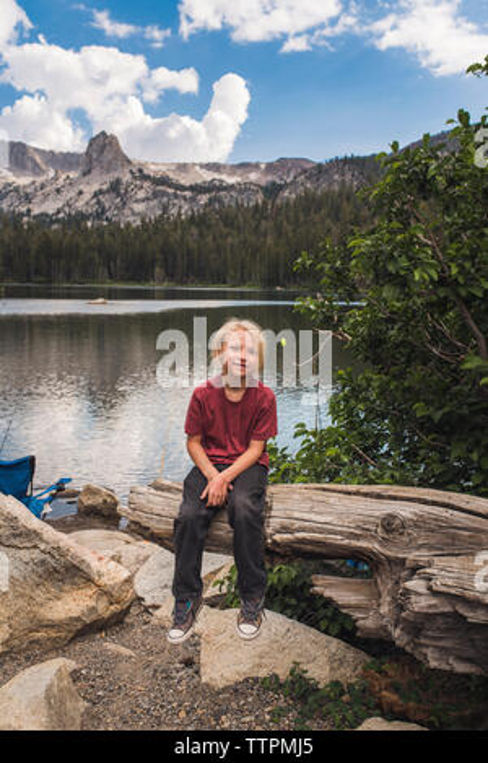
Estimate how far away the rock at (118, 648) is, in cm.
550.8
